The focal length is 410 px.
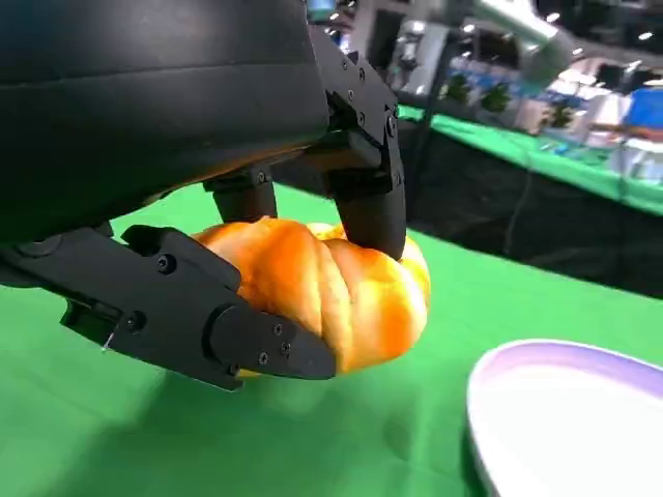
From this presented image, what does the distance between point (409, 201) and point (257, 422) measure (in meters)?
0.770

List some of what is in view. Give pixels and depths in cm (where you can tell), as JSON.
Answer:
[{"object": "green table", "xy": [125, 436], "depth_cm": 15.7}, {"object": "bread", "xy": [342, 291]}]

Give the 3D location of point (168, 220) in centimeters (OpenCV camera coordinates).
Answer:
(-15.3, -2.7, 36.8)

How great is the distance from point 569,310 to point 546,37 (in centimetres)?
127.2

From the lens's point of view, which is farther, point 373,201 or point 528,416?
point 528,416

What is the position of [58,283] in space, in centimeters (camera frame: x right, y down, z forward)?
(-4.8, 0.6, 6.9)

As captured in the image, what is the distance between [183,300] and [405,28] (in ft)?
5.029

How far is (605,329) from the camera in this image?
0.346 m

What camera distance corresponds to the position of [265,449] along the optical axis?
0.542 feet

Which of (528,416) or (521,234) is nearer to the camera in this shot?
(528,416)

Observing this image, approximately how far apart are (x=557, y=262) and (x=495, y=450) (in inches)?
31.05

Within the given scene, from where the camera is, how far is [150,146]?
0.061 m

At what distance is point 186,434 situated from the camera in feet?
0.539

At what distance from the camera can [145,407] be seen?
17.2 centimetres

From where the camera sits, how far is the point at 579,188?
0.800 m

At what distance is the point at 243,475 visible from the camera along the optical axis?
6.00 inches

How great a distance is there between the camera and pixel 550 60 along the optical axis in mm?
1340

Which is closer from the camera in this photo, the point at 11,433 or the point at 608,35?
the point at 11,433
